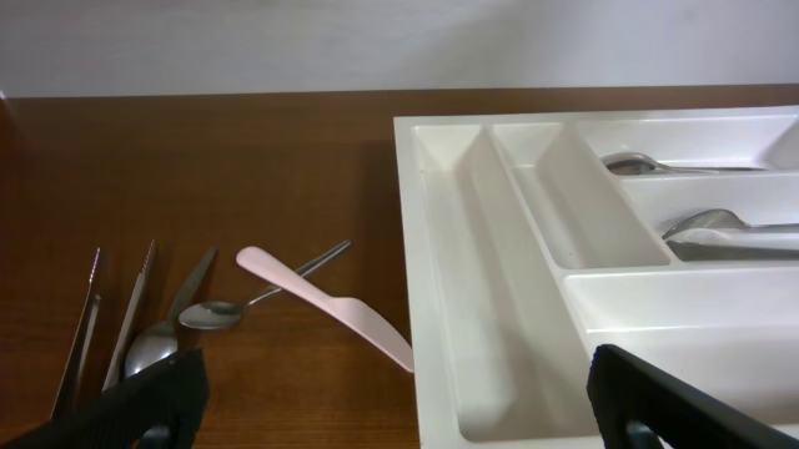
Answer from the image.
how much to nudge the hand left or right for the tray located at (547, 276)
Right 95 mm.
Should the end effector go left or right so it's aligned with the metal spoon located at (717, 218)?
Right.
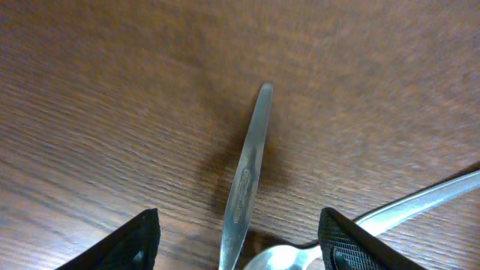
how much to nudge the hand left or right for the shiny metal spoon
Right 20 mm.
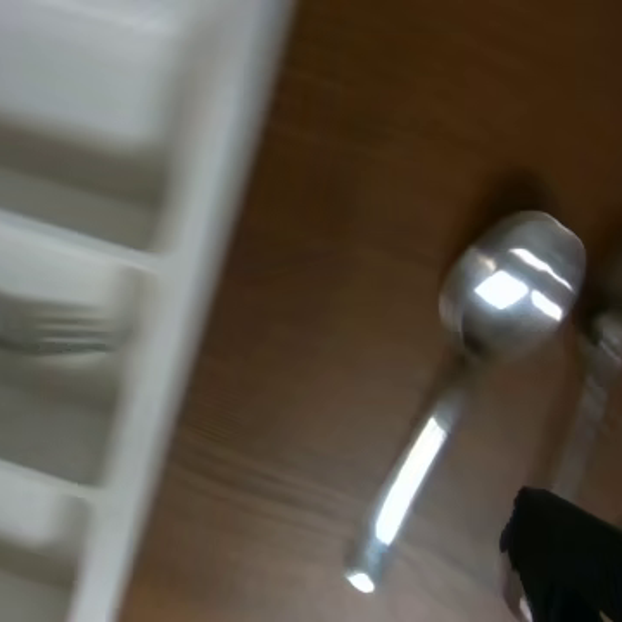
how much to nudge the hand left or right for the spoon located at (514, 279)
Right 114 mm.
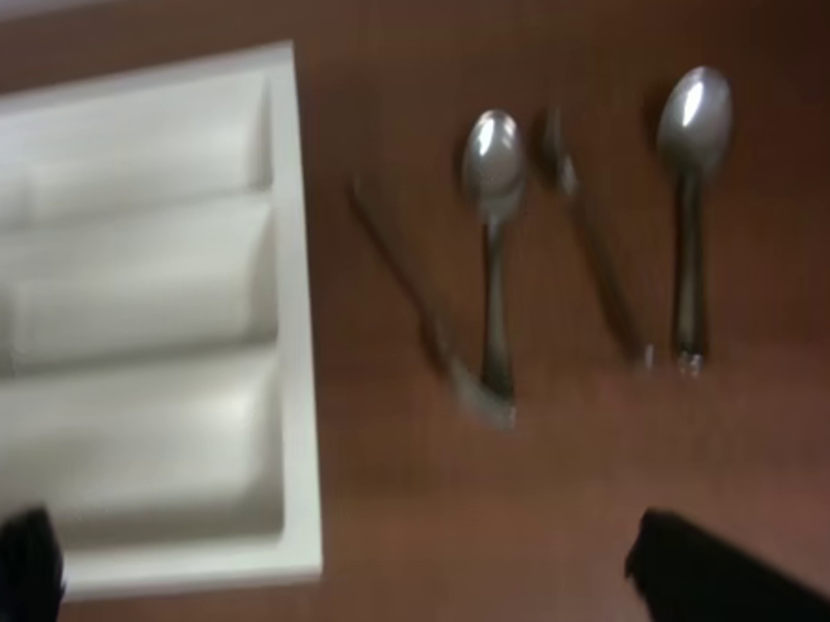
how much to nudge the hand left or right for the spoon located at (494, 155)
Right 96 mm.
